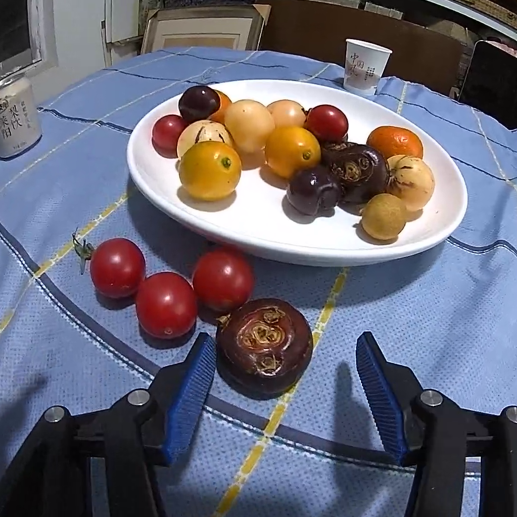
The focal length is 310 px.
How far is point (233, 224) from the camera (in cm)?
17.6
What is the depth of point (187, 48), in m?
0.542
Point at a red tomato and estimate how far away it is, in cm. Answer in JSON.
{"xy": [165, 303], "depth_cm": 12.2}
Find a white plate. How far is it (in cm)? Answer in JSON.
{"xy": [259, 220], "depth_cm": 18.3}
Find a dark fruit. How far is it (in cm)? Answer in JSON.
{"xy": [264, 340], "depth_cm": 12.0}
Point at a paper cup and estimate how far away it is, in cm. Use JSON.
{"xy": [366, 59], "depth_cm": 37.2}
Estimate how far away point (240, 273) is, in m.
0.136
